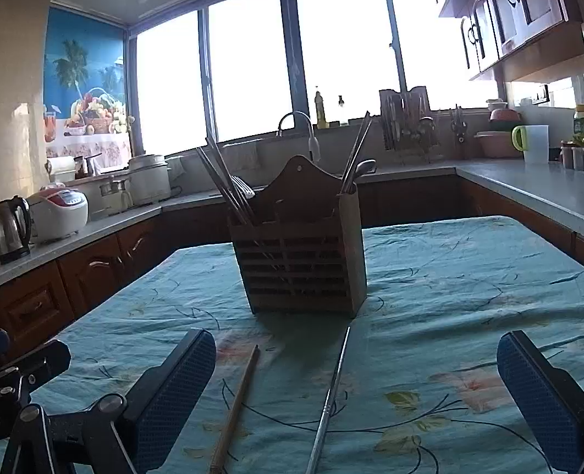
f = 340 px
> Pixel <374, 191> is how far from the camera?
4.5 feet
> Estimate how far from the lens pixel <457, 213> is.
4.2 feet
> How far is pixel <436, 128> from where the picture was taken?
5.2 feet
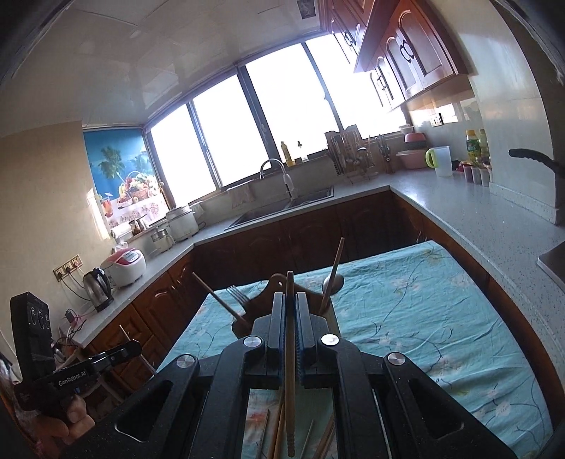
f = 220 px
> Pixel <181, 279> is how far from the camera?
4.5 feet
> Estimate how far from the lens pixel <195, 94> is.
5.7 feet
> How far is pixel <313, 102> from where the picture was taken?
5.4 feet
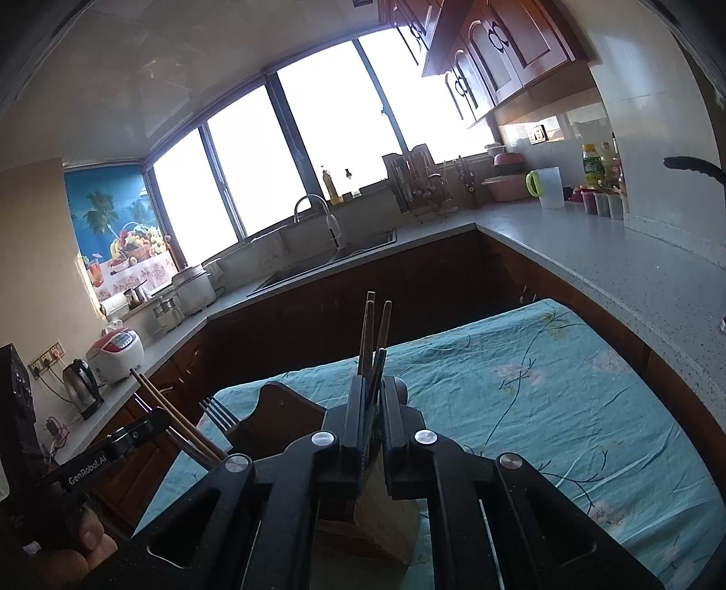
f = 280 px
> Pixel <244, 197> is how far from the camera?
5.9 feet
> Estimate how far from the lens pixel <232, 187> is.
5.8 feet
> How far is pixel <490, 193> from where the picture was taken?
4.4 feet
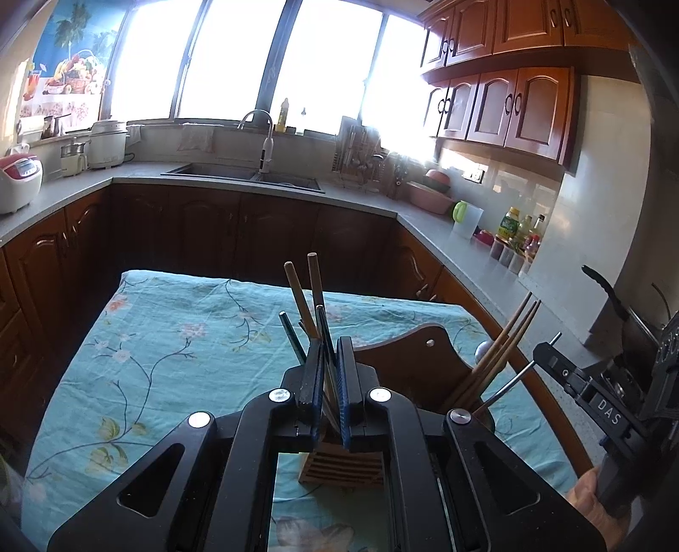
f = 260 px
> Pixel <126, 278> is how far from the camera?
1.3 feet
> Estimate how far from the lens pixel <346, 120> is.
4.4 feet
> How far is pixel <547, 316> from where the picture was taken?
1.9 feet
